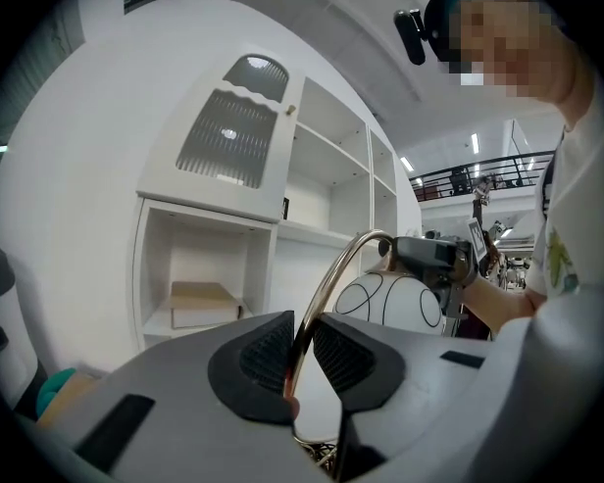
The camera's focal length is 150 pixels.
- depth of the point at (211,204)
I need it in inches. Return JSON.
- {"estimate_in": 10.0}
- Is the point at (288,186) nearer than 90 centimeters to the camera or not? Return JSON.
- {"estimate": true}
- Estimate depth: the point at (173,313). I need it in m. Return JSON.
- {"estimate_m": 0.216}
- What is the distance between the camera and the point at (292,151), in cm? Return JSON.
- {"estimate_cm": 51.4}
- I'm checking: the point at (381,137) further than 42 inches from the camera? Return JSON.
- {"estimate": true}
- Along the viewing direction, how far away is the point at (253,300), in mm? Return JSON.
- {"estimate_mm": 388}
